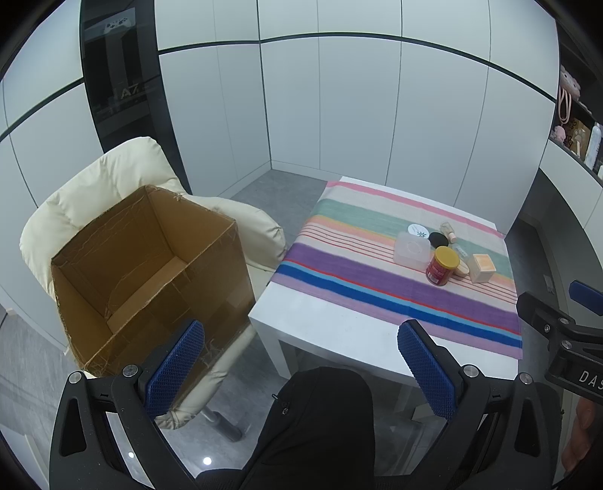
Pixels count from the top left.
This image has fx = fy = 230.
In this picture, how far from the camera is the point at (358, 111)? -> around 112.6 centimeters
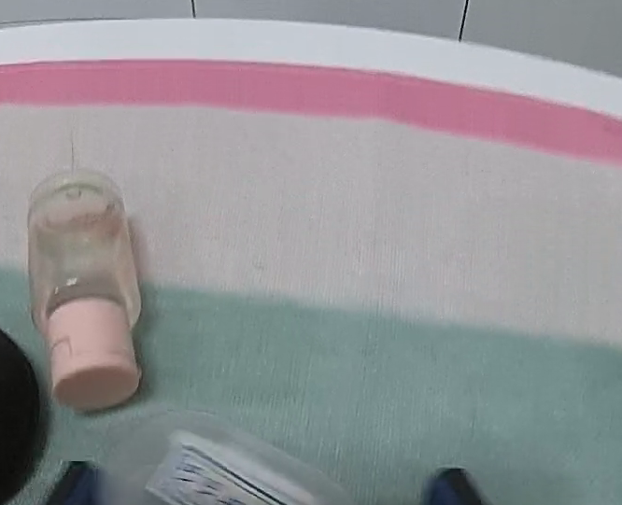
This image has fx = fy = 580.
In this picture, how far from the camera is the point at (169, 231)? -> around 16.6 centimeters
